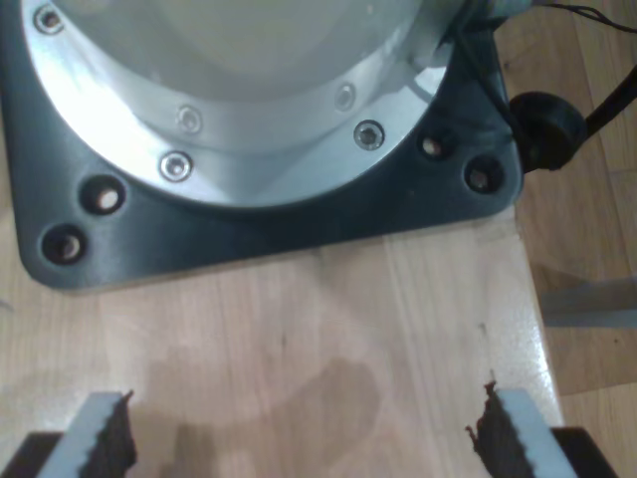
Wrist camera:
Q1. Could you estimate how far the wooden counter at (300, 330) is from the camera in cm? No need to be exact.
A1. 18 centimeters

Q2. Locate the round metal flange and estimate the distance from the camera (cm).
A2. (269, 177), 15 centimeters

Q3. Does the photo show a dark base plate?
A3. Yes

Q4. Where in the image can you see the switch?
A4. I can't find the switch in this picture.

